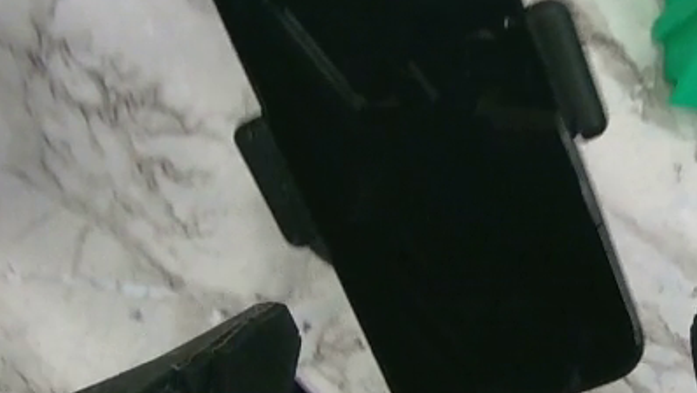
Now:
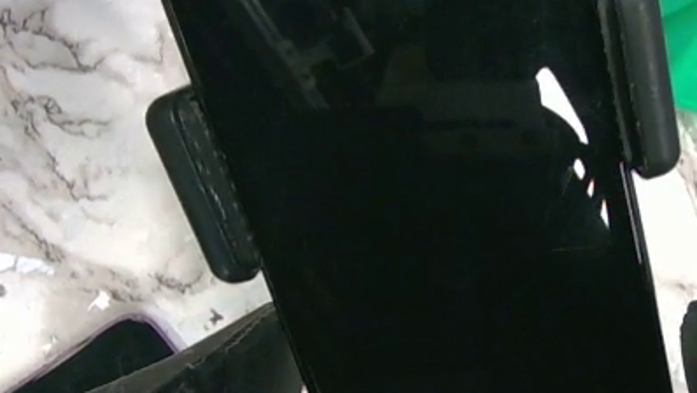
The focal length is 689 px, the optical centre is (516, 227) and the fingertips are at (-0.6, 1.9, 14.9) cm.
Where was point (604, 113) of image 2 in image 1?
[546, 100]
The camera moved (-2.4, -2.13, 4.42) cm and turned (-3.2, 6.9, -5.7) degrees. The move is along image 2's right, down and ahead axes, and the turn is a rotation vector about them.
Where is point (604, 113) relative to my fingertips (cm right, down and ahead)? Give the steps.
Same point in image 1: (546, 100)
Lens distortion: small
Without the rotation = (546, 100) rotated by (3.2, -6.9, 5.7) degrees = (477, 59)
Disparity in x = 477 - 604 = -127 px
Pixels from centre = 477 - 516 = -39 px
Depth = (focal length * move right - pixels from centre * move ahead) / disparity = (689 * (-2.4) - (-39) * 4.42) / (-127) = (-1653.6 - (-172.38)) / (-127) = -1481.22 / (-127) = 11.7 cm
Right of the camera = (x - centre x) * depth / focal length = (604 - 516) * 11.7 / 689 = 1.5 cm
Down from the camera = (y - centre y) * depth / focal length = (113 - 227) * 11.7 / 689 = -1.9 cm
Offset = (right, down, depth) - fingertips = (1.5, -1.9, 11.7) - (-0.6, 1.9, 14.9) = (2.1, -3.8, -3.2) cm
Between the fingers? no
